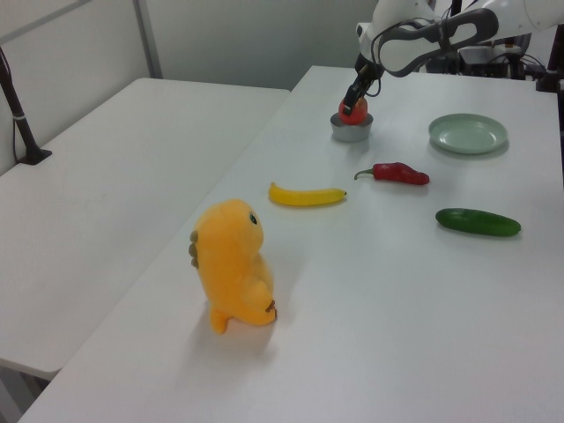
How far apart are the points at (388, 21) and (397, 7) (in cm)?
3.7
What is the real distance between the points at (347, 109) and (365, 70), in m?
0.123
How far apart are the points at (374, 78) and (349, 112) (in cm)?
12.0
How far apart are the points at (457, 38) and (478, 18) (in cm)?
5.0
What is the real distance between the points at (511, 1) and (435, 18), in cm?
21.0
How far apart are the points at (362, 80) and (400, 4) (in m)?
0.219
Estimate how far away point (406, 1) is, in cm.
115.1
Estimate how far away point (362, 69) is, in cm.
131.2
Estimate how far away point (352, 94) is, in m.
1.338
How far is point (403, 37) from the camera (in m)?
1.105
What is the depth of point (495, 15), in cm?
99.6
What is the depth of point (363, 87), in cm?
136.3
